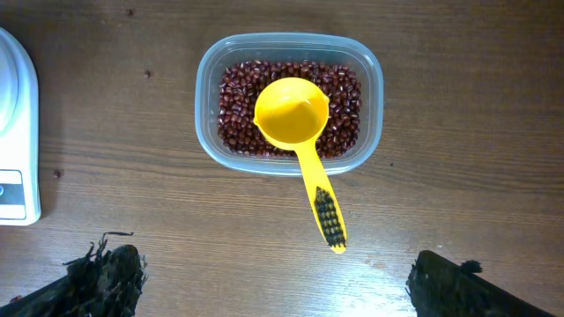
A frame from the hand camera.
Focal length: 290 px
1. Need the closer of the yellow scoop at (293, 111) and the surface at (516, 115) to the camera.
yellow scoop at (293, 111)
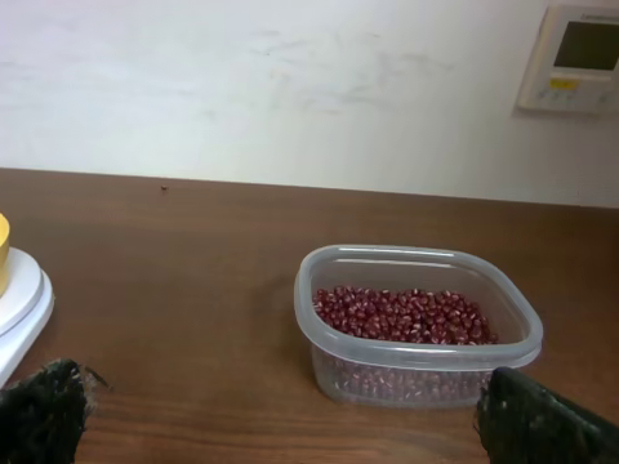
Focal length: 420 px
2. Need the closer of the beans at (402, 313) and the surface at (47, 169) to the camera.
beans at (402, 313)
